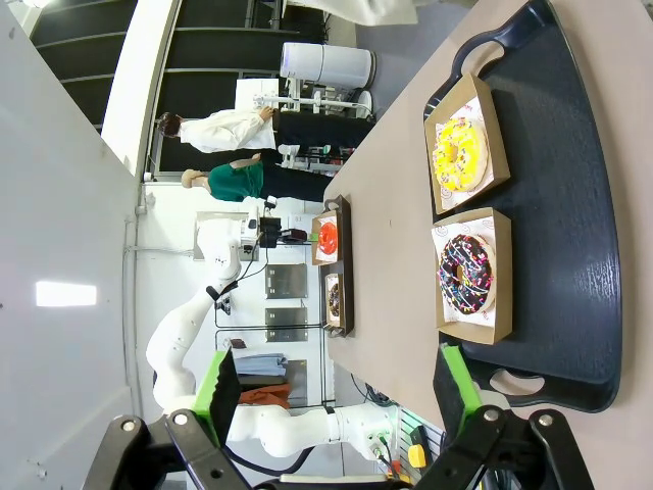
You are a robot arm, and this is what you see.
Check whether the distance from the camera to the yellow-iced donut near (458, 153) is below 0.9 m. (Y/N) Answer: Y
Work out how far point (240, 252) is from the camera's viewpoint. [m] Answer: 1.131
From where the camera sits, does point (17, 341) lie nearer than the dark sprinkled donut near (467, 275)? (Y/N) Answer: N
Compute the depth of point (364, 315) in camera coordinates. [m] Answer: 0.856
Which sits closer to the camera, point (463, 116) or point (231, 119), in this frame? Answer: point (463, 116)
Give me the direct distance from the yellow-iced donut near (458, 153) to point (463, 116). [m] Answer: 0.046
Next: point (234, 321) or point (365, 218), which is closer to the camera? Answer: point (365, 218)
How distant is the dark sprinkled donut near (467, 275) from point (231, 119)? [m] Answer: 2.252
